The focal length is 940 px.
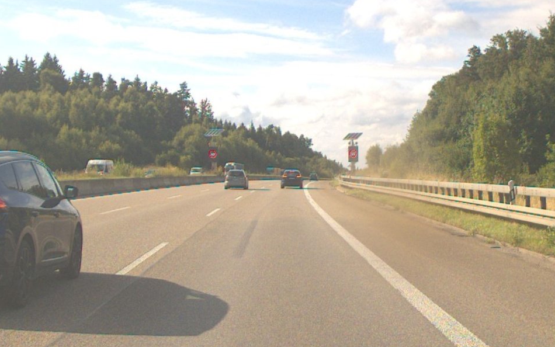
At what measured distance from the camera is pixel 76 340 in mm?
8447

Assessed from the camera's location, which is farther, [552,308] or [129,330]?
[552,308]

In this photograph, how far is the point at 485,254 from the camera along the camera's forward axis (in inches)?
697

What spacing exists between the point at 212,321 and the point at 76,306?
68.3 inches

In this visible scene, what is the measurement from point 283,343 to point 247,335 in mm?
427

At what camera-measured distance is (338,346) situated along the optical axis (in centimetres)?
827

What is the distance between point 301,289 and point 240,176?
62.2 meters

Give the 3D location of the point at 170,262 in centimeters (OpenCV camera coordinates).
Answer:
(-179, 141, 1574)

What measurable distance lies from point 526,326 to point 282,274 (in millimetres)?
5126

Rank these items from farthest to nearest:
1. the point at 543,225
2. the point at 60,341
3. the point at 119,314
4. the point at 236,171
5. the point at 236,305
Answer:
the point at 236,171 > the point at 543,225 > the point at 236,305 > the point at 119,314 > the point at 60,341

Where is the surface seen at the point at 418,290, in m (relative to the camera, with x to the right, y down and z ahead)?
(1.85, 1.45, 12.36)

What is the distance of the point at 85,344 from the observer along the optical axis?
27.2 ft

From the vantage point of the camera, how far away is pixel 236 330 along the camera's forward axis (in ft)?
29.8

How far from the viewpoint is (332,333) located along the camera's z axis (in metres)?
9.00

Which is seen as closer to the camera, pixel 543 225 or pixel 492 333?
pixel 492 333

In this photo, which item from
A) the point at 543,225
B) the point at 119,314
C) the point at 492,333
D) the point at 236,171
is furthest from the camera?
the point at 236,171

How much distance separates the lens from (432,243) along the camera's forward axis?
20.2m

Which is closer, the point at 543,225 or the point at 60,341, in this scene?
the point at 60,341

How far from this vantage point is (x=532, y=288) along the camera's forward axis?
1259 centimetres

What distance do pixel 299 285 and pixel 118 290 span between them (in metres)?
2.43

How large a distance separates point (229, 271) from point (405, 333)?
568 cm

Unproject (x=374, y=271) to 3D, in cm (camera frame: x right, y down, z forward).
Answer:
(151, 145, 1464)

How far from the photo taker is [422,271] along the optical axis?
48.0 feet
